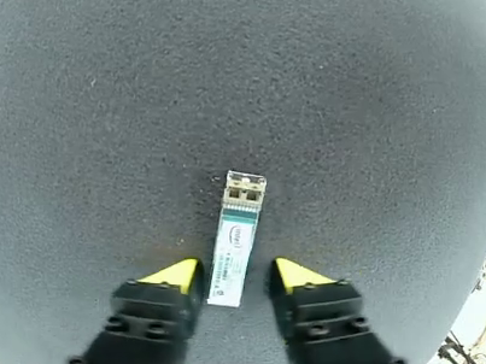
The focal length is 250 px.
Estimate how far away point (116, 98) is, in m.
0.09
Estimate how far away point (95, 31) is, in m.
0.09
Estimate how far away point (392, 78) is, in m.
0.10
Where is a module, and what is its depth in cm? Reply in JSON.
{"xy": [235, 232], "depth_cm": 8.8}
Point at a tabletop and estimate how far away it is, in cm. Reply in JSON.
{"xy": [200, 39], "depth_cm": 9.1}
